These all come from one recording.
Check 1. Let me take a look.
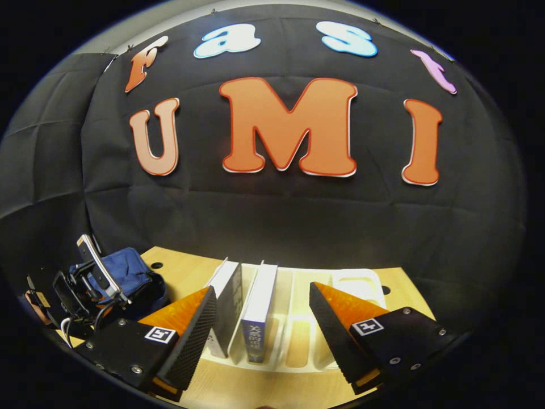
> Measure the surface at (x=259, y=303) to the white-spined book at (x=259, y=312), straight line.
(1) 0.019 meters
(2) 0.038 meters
(1)
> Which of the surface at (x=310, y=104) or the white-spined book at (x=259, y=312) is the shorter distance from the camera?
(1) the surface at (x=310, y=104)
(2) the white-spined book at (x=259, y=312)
(2)
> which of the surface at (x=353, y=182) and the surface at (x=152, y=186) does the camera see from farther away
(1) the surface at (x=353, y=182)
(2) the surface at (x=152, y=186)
(2)
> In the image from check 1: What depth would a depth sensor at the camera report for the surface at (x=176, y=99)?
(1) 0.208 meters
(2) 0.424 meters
(2)
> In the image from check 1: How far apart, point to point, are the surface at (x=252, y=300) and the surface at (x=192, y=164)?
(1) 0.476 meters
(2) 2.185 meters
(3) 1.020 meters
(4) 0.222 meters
(1)
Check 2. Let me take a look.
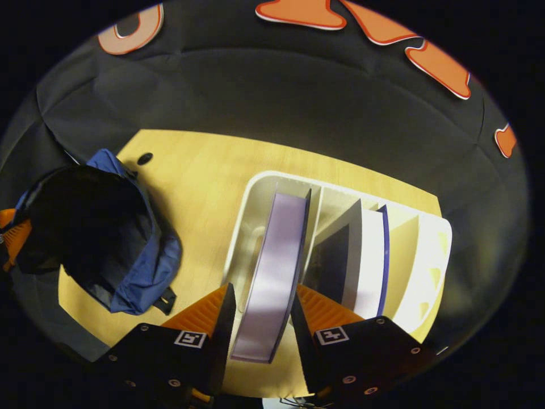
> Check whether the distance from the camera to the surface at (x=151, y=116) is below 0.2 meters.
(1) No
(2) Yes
(1)
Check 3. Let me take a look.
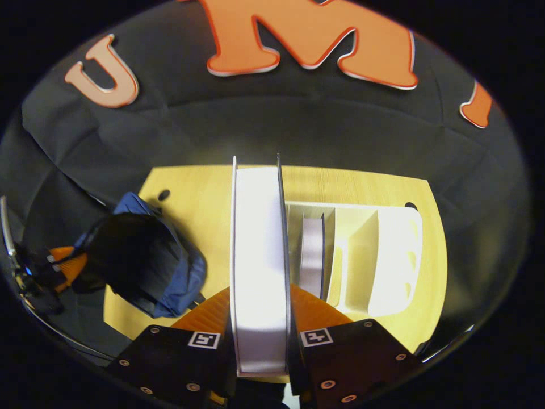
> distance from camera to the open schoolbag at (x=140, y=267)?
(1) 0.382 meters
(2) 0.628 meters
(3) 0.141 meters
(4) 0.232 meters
(1)
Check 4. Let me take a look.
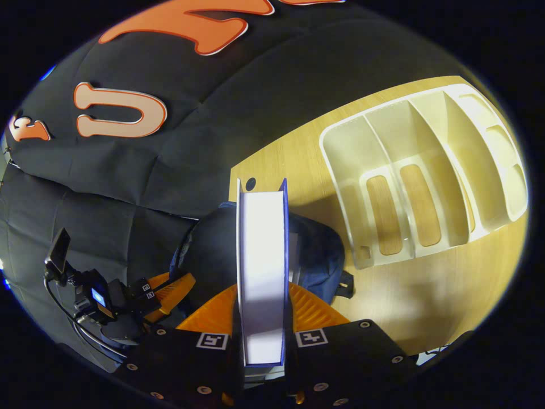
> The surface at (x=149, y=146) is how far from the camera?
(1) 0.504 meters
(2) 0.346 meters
(1)
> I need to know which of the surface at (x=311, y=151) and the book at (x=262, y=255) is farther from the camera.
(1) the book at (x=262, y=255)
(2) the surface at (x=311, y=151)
(2)
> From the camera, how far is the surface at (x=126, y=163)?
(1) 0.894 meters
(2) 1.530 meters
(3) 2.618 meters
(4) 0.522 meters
(4)
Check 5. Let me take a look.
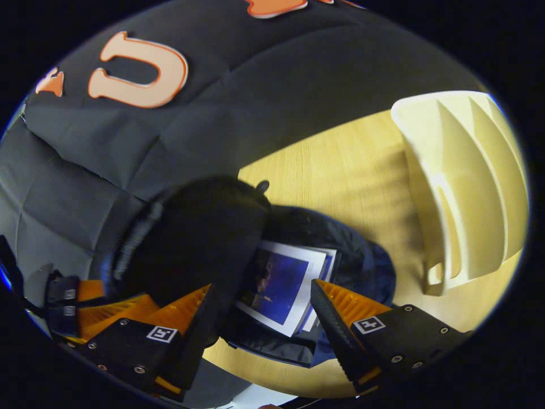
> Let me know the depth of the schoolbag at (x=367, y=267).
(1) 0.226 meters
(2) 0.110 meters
(1)
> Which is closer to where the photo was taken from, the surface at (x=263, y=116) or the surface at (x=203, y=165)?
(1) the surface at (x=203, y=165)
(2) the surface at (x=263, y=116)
(2)
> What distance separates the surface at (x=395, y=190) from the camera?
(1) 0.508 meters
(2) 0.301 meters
(2)
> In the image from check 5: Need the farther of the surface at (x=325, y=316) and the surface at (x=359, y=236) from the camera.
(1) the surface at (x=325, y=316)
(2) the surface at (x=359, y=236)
(2)
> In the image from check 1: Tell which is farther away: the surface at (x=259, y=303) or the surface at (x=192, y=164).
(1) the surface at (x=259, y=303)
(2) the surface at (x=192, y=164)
(2)
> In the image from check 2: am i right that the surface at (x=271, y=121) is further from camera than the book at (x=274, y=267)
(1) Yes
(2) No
(1)
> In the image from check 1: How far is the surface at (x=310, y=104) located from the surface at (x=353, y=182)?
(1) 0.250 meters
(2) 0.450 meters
(1)
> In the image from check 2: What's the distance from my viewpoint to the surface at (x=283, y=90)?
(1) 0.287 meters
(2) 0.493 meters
(1)
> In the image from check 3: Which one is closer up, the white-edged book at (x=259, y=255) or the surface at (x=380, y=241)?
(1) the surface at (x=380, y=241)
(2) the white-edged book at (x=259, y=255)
(2)
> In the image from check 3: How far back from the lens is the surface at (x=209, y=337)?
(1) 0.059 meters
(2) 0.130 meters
(1)
